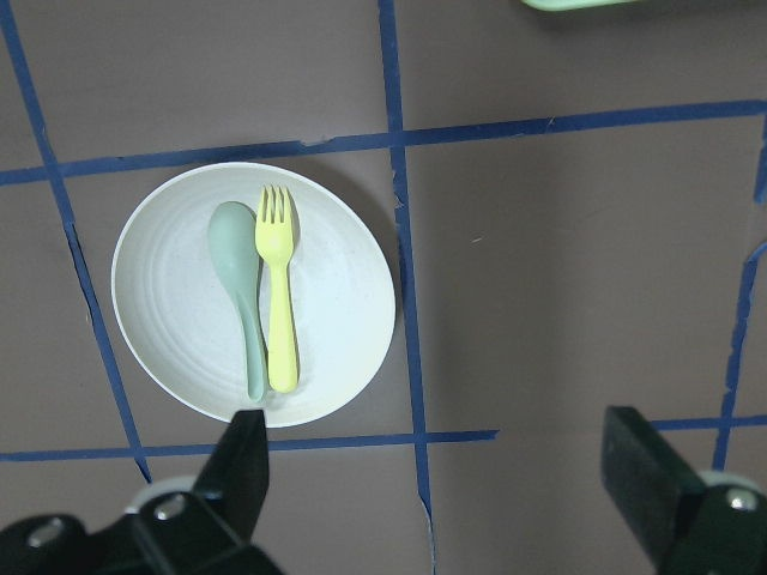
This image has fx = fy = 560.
How far should I advance the hand so its fingertips are level with the plate near x=176, y=316 in millimeters?
approx. 252 millimeters

Say whether the spoon is less than 100 millimeters from the pincer tips. Yes or no?
no

How far in the gripper's pointing direction does the fork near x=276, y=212 lie beyond the fingertips in millimeters?
approx. 230 millimeters

I'm trying to aim at the fork — tell me the sideways and up/down shift. Give it in millimeters.
left by 95 millimeters, up by 41 millimeters

How far do I shift left or right to line up with the plate near x=176, y=316 in millimeters?
left by 178 millimeters

